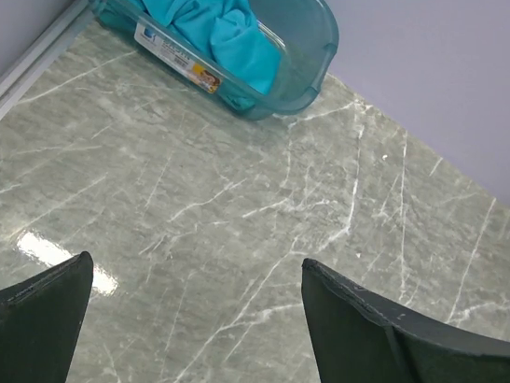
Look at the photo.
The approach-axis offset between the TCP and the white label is 0.388 metres.
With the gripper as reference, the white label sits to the left.
